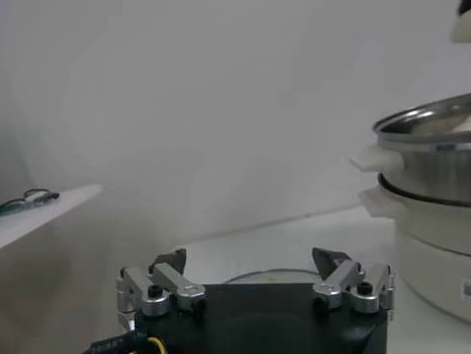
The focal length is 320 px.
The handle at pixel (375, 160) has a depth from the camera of 15 inches.
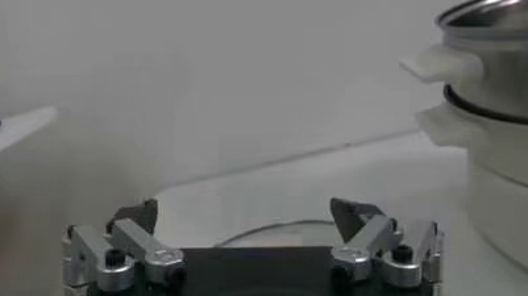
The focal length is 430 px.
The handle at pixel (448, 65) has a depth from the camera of 14 inches.
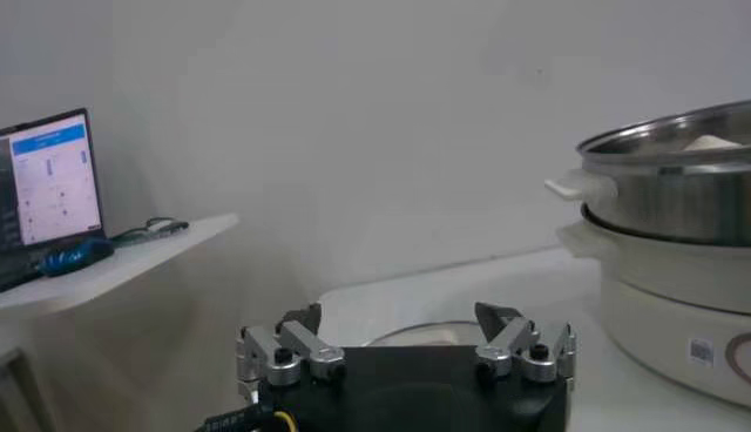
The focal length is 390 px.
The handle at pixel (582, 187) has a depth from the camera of 14 inches.
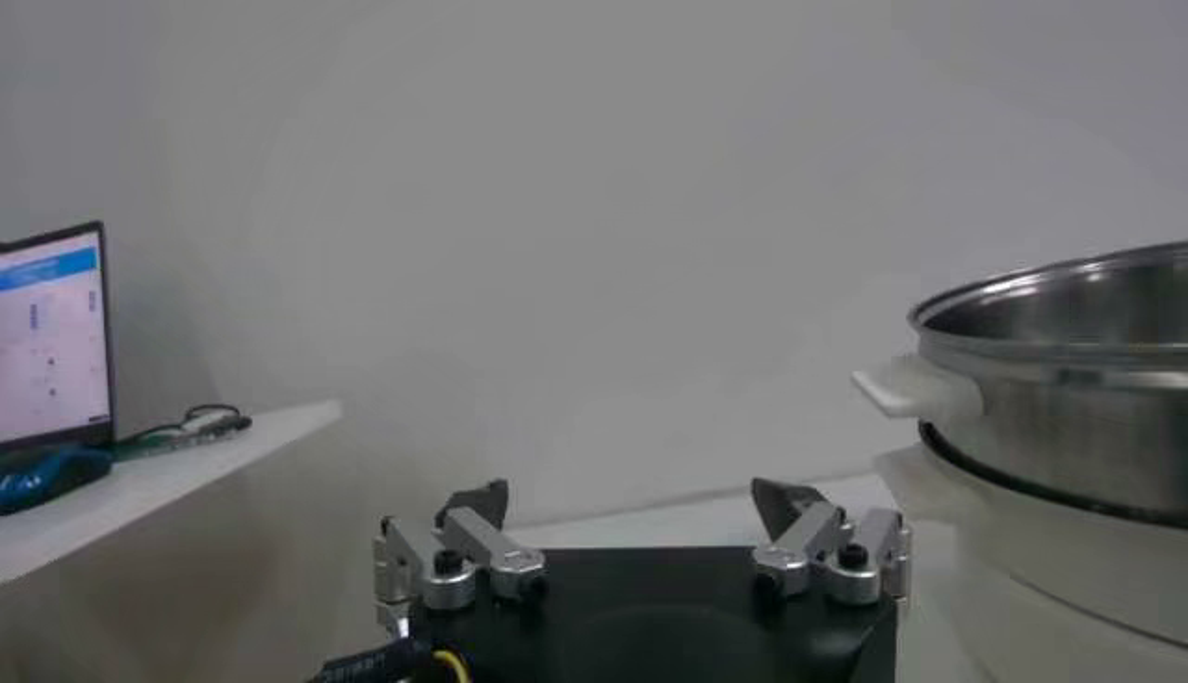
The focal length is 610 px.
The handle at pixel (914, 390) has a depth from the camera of 13 inches.
